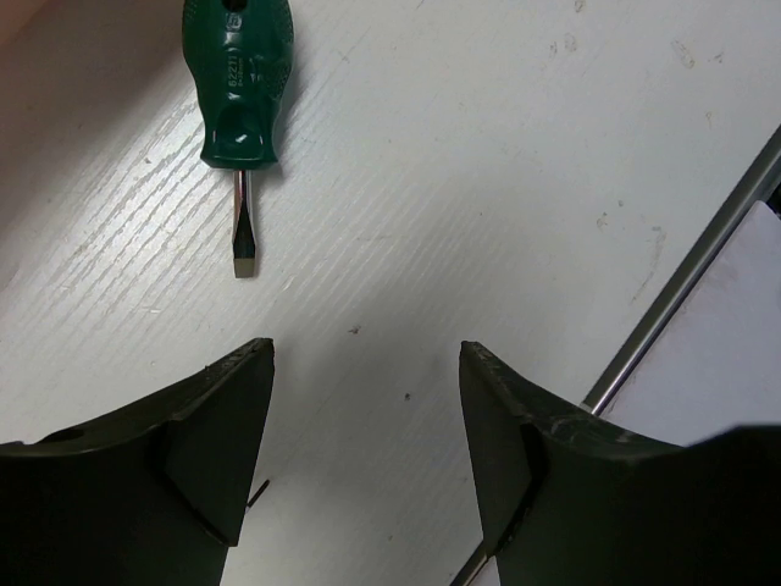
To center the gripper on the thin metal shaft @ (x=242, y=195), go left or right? Left, judging by the image.
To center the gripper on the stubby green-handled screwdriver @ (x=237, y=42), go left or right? Left, judging by the image.
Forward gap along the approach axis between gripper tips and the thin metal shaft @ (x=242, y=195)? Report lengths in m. Roughly 0.05 m ahead of the tips.
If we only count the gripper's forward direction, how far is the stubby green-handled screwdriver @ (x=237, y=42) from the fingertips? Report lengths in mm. Approximately 66 mm.
